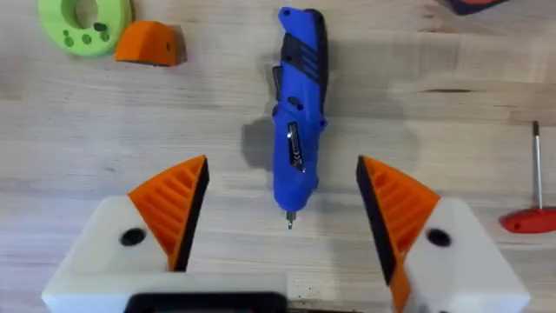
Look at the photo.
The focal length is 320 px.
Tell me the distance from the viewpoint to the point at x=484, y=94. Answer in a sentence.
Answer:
The point at x=484, y=94 appears at a camera distance of 0.336 meters.
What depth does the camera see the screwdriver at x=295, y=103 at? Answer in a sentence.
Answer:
From the viewpoint of this photo, the screwdriver at x=295, y=103 is 0.307 meters away.
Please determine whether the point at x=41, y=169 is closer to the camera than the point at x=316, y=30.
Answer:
No.
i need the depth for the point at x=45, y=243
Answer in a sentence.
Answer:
The point at x=45, y=243 lies at roughly 0.394 meters from the camera.
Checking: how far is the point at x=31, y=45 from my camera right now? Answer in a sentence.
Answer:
The estimated depth of the point at x=31, y=45 from the camera is 0.341 meters.
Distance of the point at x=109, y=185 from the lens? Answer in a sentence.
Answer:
The distance from the camera to the point at x=109, y=185 is 0.374 meters.
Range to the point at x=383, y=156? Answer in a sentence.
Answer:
The point at x=383, y=156 is at a depth of 0.355 meters.
